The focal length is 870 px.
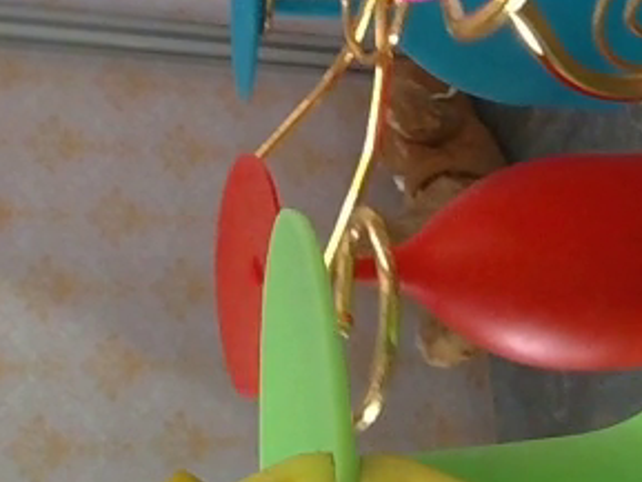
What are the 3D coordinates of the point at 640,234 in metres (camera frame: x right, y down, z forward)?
(0.107, -0.002, 0.286)

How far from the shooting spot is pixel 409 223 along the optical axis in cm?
67.8

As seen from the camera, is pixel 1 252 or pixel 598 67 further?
pixel 1 252

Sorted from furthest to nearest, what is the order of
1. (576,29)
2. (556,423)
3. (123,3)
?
1. (123,3)
2. (556,423)
3. (576,29)

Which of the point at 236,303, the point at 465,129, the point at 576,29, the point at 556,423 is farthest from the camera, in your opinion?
the point at 465,129

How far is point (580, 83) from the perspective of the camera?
0.273 metres

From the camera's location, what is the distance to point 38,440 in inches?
30.52

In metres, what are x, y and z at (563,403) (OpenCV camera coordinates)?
(0.198, 0.132, 0.712)

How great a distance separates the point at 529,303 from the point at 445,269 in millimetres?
30

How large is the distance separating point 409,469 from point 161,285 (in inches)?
30.41

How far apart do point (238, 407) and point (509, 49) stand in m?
0.565

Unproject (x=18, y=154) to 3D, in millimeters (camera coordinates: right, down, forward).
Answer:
(-288, -84, 837)

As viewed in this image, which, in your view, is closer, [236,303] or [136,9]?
[236,303]

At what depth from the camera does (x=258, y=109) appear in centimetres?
92.5

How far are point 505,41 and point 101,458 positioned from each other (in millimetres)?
586

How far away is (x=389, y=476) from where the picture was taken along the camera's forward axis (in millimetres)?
86

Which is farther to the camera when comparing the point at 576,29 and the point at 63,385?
the point at 63,385

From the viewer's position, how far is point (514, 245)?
0.931ft

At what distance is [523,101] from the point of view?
368mm

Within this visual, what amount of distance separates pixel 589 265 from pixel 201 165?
2.121 feet

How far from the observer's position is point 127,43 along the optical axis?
87.4cm

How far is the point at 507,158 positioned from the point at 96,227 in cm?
39.5

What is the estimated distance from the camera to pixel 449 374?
2.970ft
